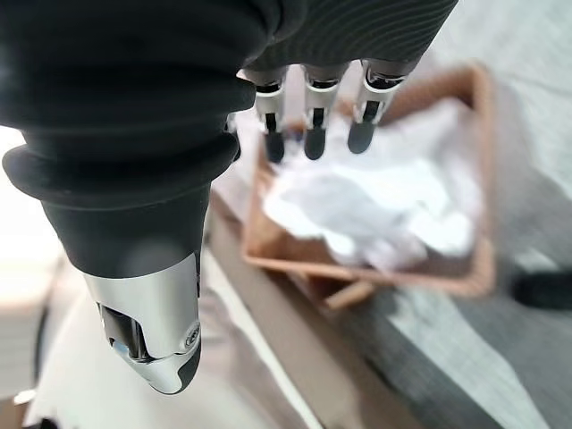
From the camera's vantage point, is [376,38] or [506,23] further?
[506,23]

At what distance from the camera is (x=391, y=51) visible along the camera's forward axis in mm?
98

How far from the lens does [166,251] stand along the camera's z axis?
73 millimetres

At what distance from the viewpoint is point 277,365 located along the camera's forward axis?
0.422 m

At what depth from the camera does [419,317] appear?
53.3 cm

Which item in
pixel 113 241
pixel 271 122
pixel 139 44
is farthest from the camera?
pixel 271 122

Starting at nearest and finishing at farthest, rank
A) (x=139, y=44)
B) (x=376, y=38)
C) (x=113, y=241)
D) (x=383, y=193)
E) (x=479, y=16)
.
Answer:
(x=139, y=44) < (x=113, y=241) < (x=376, y=38) < (x=383, y=193) < (x=479, y=16)

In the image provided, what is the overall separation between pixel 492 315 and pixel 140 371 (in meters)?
0.568

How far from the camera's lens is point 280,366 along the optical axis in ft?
1.381

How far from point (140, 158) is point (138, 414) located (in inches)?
16.66

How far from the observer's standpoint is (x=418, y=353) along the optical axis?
0.527 metres

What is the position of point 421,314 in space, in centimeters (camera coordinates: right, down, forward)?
(27.6, 16.1, 53.1)

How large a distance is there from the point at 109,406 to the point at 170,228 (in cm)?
43.2

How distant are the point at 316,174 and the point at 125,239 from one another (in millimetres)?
410

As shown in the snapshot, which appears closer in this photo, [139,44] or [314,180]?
[139,44]

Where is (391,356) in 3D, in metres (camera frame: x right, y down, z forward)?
(0.230, 0.249, 0.553)

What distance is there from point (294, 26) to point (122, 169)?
0.056 m

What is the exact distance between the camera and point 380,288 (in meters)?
0.578

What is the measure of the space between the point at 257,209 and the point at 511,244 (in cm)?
43.6

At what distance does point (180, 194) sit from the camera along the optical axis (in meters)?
0.061

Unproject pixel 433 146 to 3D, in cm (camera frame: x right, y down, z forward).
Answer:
(20.7, -10.6, 36.8)

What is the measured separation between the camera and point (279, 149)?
0.172m

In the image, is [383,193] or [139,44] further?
[383,193]
